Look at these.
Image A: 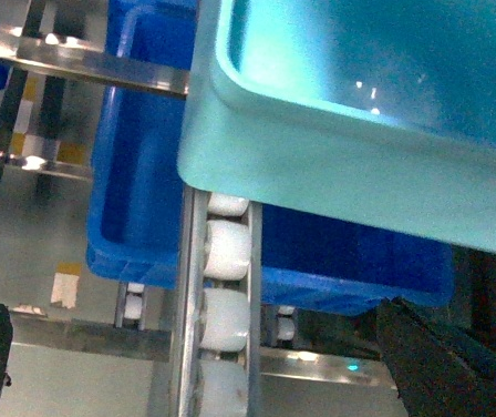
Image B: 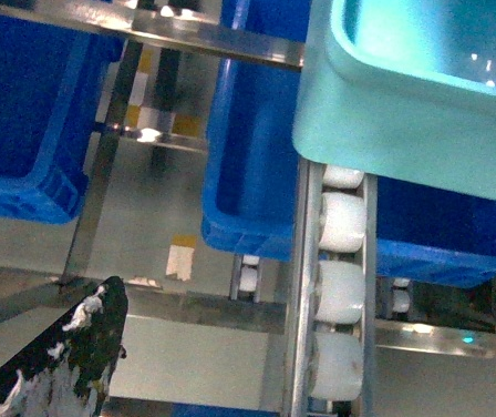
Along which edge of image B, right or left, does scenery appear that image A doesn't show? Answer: left
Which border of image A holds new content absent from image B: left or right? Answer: right
